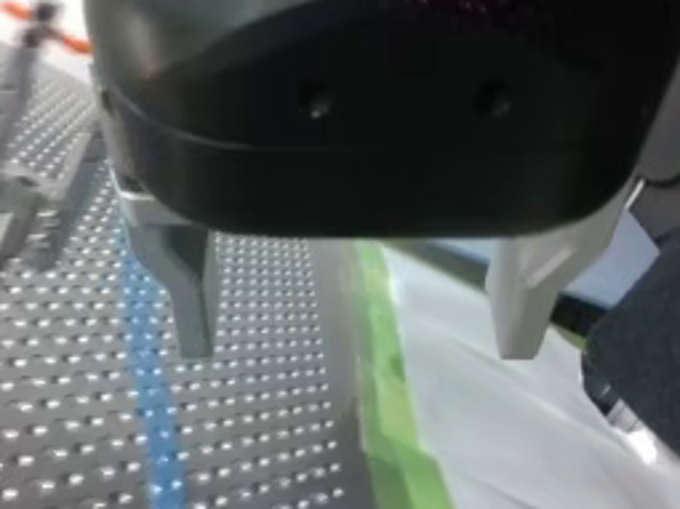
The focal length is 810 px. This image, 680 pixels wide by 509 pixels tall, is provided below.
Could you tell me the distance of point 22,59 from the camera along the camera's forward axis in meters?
0.196

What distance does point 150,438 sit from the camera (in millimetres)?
346

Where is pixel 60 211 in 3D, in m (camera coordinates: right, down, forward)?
(-0.073, -0.011, 0.210)

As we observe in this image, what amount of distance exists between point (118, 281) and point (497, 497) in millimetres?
253

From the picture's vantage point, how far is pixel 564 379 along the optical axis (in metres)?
0.827

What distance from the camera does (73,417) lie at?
1.091 feet

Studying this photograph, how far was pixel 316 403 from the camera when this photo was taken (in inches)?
17.91

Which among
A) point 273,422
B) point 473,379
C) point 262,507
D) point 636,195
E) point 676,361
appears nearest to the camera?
point 262,507

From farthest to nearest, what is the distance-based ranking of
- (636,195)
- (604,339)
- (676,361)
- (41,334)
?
(636,195)
(604,339)
(676,361)
(41,334)

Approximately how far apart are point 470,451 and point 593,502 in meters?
0.104

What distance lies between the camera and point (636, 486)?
66.1 centimetres

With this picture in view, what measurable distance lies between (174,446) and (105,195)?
0.897 feet

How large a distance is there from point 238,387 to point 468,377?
0.264 meters

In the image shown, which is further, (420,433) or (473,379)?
(473,379)

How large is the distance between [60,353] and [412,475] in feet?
0.648

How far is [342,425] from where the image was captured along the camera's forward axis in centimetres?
44.7

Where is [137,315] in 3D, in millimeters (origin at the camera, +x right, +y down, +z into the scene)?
(-111, 34, 438)

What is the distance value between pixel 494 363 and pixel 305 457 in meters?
0.352

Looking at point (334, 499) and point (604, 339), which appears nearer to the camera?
point (334, 499)

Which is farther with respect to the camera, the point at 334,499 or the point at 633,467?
the point at 633,467

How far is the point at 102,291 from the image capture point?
1.464 ft

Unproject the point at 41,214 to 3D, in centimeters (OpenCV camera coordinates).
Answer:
(-7.8, -1.1, 21.0)

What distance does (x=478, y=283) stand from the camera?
931mm
